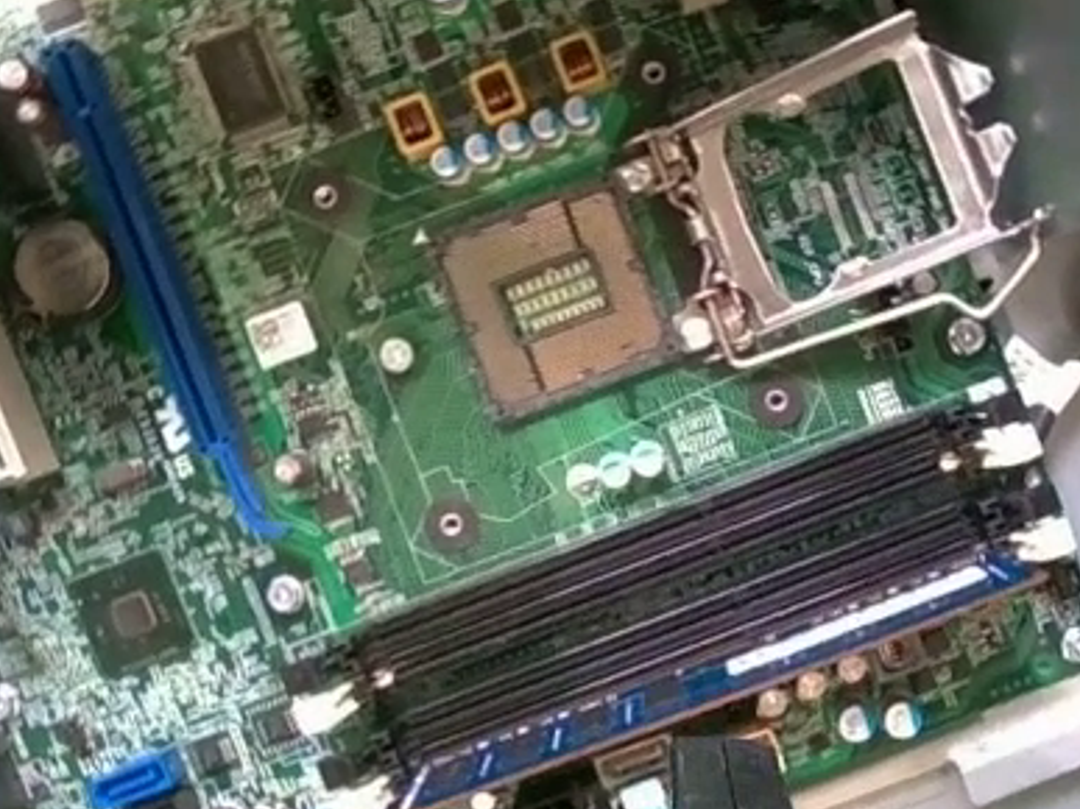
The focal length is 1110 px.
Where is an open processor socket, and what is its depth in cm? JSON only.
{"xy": [565, 297], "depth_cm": 23.5}
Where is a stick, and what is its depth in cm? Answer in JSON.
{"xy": [701, 676], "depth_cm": 21.9}
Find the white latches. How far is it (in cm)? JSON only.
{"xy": [1014, 442], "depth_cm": 22.0}
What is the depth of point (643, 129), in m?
0.23
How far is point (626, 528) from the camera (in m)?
0.23
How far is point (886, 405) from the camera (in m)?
0.24
